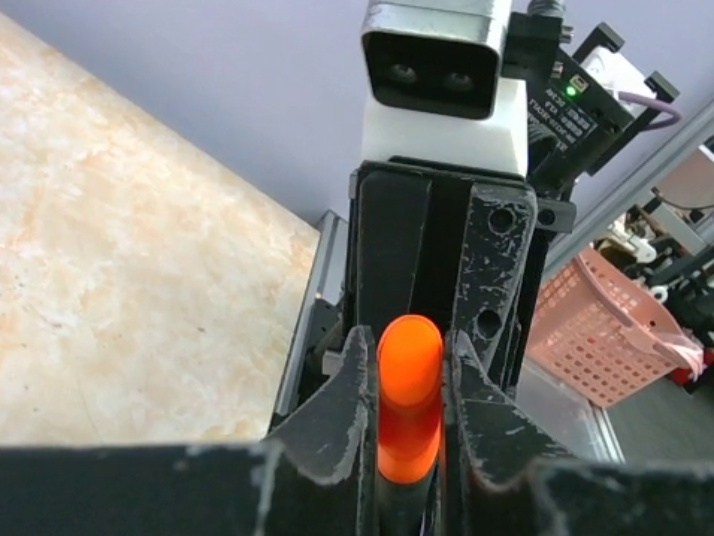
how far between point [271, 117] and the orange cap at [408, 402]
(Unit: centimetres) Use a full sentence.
Taking depth into account, point [271, 117] and the orange cap at [408, 402] are 69.7 centimetres apart.
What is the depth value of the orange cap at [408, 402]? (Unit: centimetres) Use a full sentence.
Looking through the camera, the orange cap at [408, 402] is about 12.5 centimetres away.
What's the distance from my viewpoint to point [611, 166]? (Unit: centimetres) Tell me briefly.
The distance between the lens and point [611, 166] is 76.3 centimetres.
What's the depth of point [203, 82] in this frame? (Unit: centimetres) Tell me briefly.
In camera coordinates, point [203, 82] has a depth of 75.4 centimetres.
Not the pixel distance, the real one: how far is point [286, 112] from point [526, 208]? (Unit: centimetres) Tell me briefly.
The distance separating point [286, 112] and point [526, 208] is roughly 63.6 centimetres.
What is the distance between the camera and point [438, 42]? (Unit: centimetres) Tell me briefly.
The distance from the camera to point [438, 42] is 16.3 centimetres.
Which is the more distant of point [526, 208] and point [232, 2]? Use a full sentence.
In terms of distance to the camera, between point [526, 208] and point [232, 2] the larger belongs to point [232, 2].
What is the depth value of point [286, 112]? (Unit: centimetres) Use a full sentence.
In this image, the depth of point [286, 112] is roughly 76.9 centimetres.
